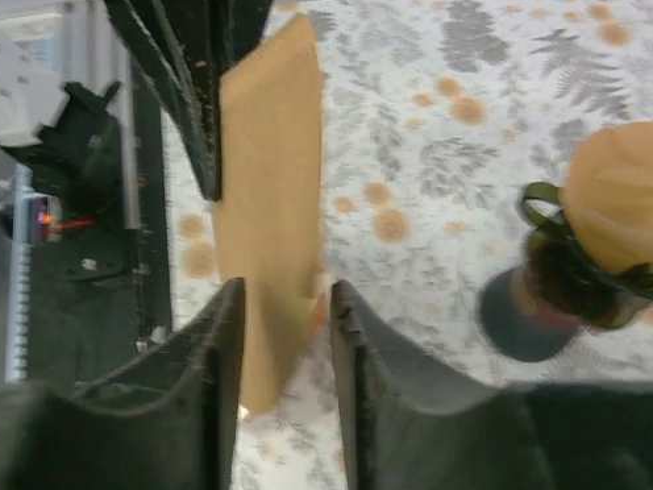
Operator: Measured only along the gripper's pointing direction, how far away from the fingertips is the brown paper coffee filter at <640, 192>? (in centimetres) A rough figure will do. Say it as you would aloud.
Robot: fifteen centimetres
Operator: Based on this wrist cam shot, is the brown paper coffee filter at <640, 192> left of where the TCP is now?
Robot: nope
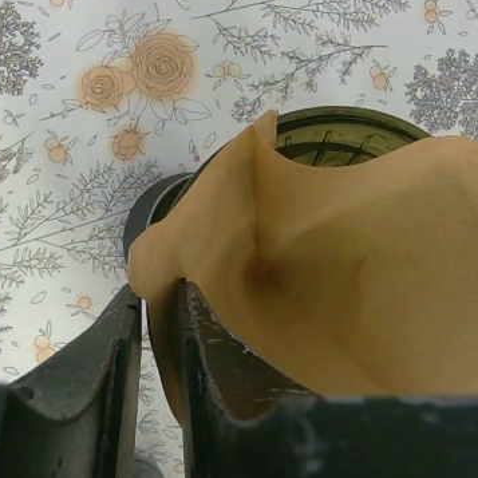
Operator: Based on this wrist cam shot, is the brown paper filter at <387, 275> left of where the TCP is now?
Robot: nope
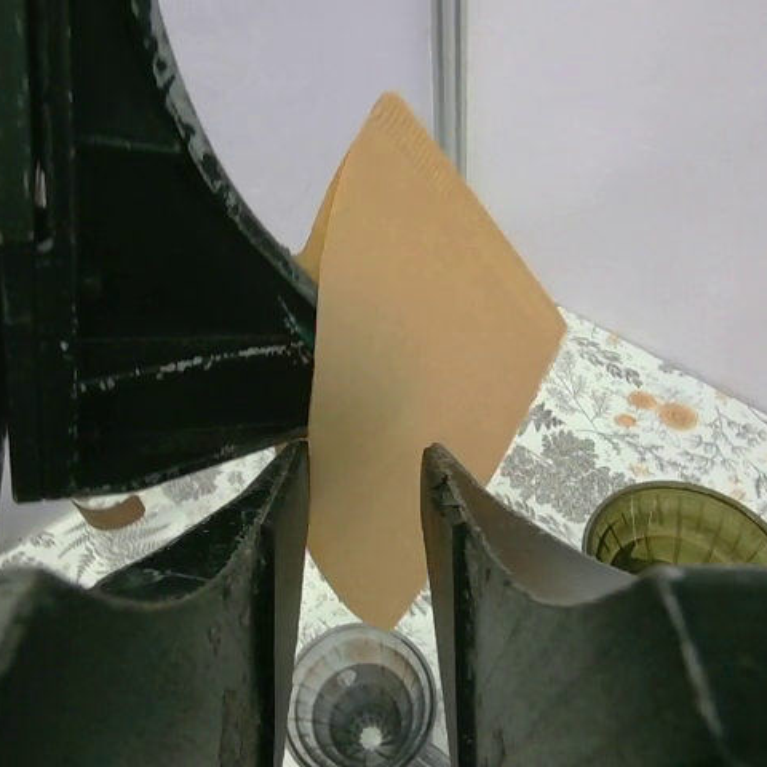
Operator: Based on this wrist cam shot, is the brown paper coffee filter at <437, 334> left of where the TCP is now?
Robot: nope
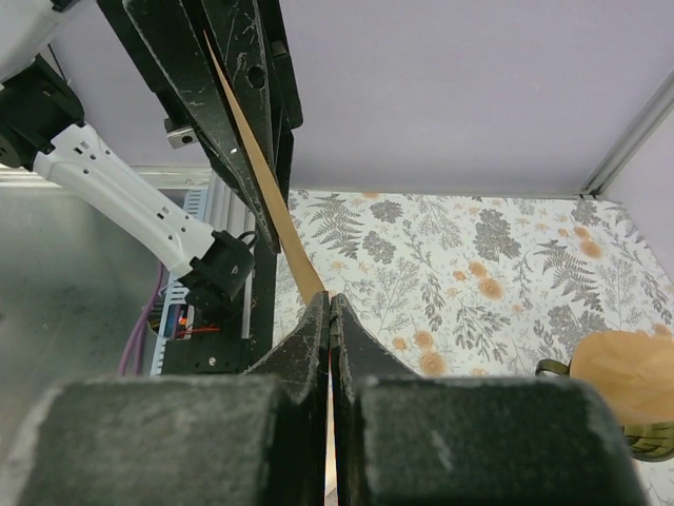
Operator: Based on this wrist cam shot, is the brown paper coffee filter at <628, 366> left of where the TCP is now?
Robot: nope
